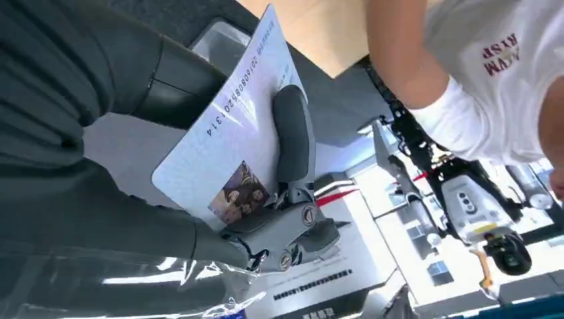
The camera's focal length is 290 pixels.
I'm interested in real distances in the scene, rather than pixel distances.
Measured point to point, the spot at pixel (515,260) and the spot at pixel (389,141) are 2.22 m apart.
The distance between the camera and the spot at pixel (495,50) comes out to 0.60 m.
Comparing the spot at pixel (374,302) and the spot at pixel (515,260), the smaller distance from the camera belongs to the spot at pixel (515,260).
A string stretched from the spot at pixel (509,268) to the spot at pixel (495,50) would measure 1.71 m.
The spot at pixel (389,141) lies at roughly 3.75 m from the camera.
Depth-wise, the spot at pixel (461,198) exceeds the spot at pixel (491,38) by 1.10 m.
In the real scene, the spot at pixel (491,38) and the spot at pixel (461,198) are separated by 1.36 m, point to point.
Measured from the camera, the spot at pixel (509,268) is 1.73 m away.
